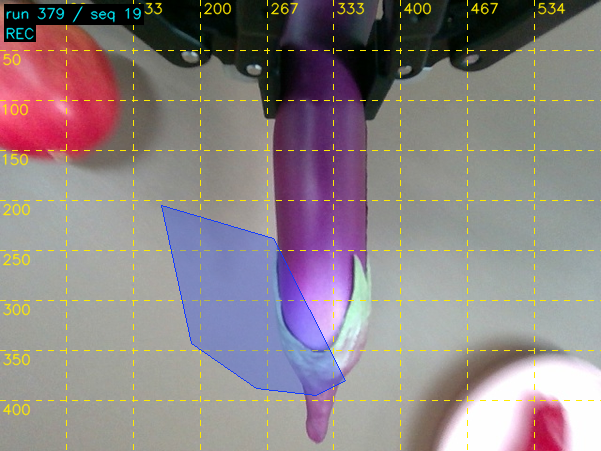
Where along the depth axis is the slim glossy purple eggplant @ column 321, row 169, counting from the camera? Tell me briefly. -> Depth: 12.0 cm.
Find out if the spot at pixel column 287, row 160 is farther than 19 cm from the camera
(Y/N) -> N
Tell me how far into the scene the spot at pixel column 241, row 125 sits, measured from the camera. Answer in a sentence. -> The camera is 25.9 cm from the spot at pixel column 241, row 125.
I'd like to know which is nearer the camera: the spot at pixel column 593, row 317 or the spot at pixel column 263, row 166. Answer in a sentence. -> The nearer one is the spot at pixel column 263, row 166.
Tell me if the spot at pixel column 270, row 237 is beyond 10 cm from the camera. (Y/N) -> Y
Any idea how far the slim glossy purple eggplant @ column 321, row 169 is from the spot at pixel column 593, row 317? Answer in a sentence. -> It comes to 35.8 cm.
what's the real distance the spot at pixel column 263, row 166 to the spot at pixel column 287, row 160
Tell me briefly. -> Close to 14.3 cm.
